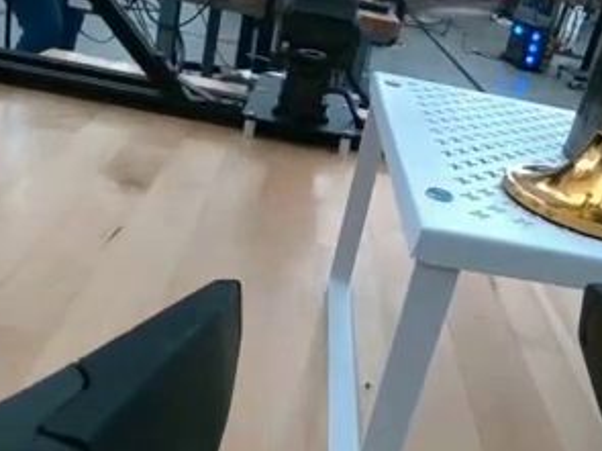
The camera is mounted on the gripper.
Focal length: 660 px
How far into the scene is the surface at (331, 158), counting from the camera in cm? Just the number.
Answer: 70.4
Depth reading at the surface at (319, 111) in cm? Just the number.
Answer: 73.7
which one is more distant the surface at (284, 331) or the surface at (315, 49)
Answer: surface at (315, 49)
